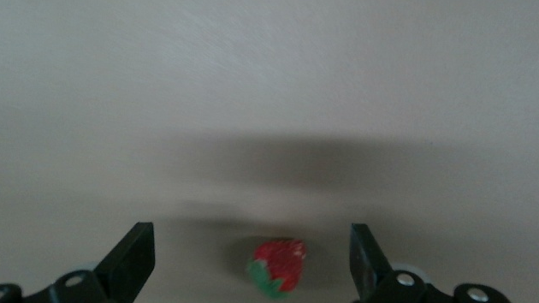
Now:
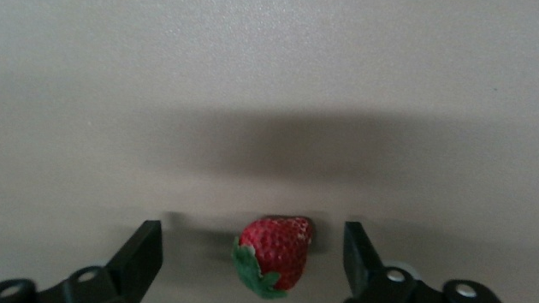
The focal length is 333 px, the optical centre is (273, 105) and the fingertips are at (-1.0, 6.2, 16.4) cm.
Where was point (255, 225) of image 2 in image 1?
[264, 246]
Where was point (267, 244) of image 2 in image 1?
[274, 259]
